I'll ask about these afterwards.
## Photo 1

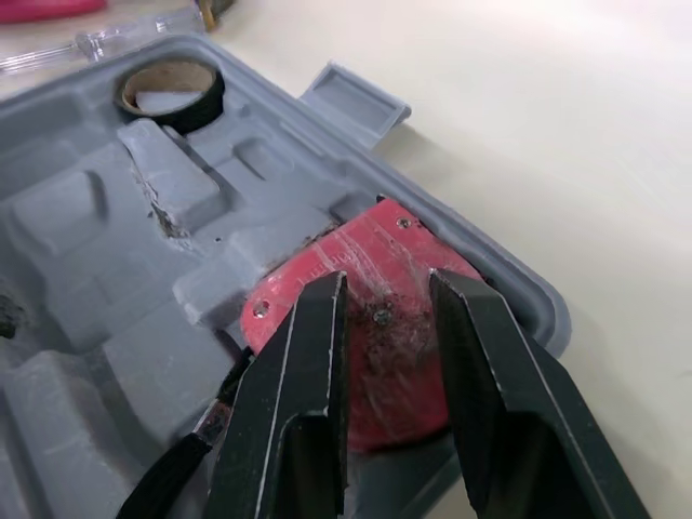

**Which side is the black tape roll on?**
Left

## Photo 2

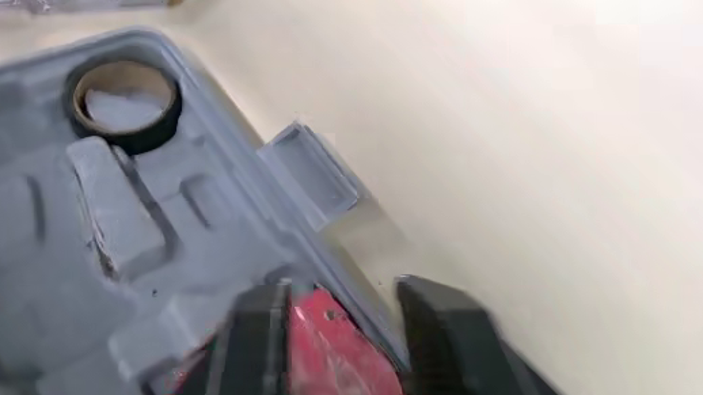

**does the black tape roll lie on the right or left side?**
Left

